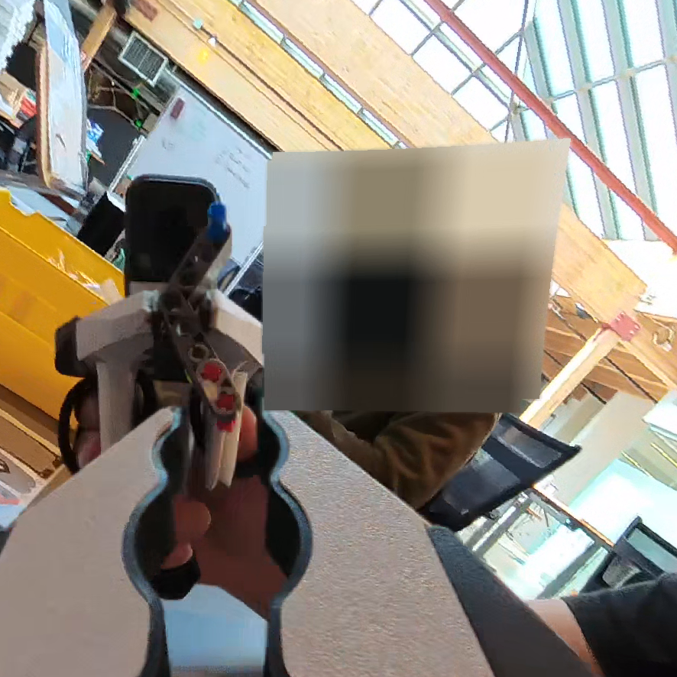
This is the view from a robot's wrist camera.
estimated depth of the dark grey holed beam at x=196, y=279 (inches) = 6.3
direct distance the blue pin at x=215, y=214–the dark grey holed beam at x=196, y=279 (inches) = 0.6
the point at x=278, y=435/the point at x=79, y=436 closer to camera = point at x=278, y=435
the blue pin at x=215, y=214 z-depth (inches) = 6.3
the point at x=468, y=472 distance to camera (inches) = 54.1
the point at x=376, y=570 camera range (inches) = 3.3
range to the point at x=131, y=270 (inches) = 11.8
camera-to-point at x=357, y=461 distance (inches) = 40.3
